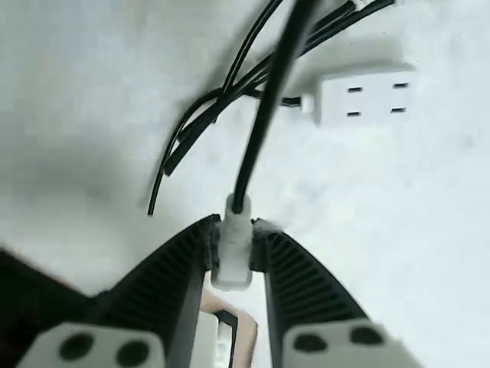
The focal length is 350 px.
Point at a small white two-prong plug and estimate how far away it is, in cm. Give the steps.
Position in the image: (233, 257)
Endpoints: (218, 241), (251, 244)
Size in pixels = √((251 - 218)² + (244 - 241)²) = 33 px
Physical size ≈ 1.2 cm
Distance from the camera = focal length · physical size / size in pixels = 350 · 1.2 / 33 = 12.7 cm
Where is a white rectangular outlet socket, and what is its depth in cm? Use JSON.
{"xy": [360, 96], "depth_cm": 17.2}
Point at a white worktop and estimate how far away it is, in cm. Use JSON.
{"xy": [76, 93], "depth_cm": 19.1}
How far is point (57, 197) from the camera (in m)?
0.218
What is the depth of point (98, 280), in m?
0.244
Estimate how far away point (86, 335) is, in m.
0.074
